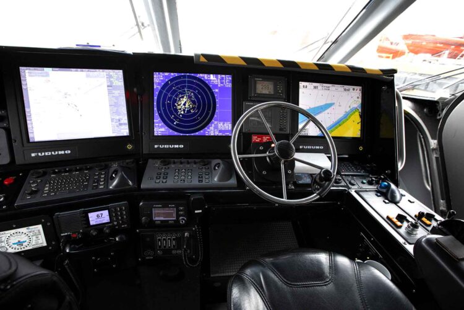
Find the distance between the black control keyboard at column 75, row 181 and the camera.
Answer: 94.0cm
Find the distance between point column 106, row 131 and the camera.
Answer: 103.8cm
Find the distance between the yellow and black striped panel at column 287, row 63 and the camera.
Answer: 106.3cm
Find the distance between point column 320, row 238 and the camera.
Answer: 129.4cm
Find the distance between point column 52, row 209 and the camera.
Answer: 89.2cm
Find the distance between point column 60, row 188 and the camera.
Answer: 91.1cm
